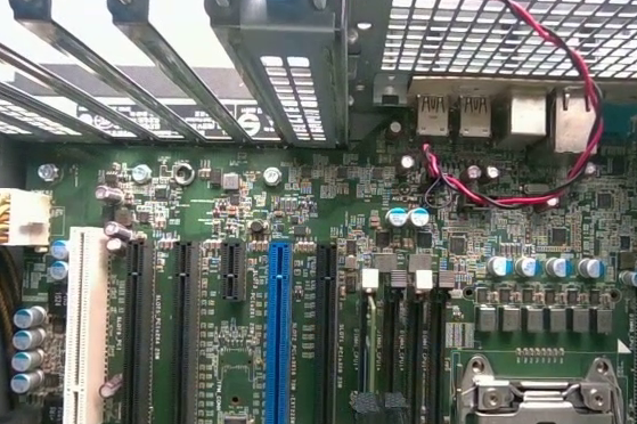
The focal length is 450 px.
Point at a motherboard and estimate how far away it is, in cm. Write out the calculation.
Pixel: (268, 295)
Edge pixels: (48, 318), (636, 304)
Span in the image = √((636 − 48)² + (318 − 304)²) = 588 px
True span ≈ 26.4 cm
Distance = focal length × true span / span in the image = 450 × 26.4 / 588 = 20.2 cm
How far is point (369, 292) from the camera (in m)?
0.189
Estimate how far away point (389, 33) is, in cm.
13.7
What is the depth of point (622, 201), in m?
0.204
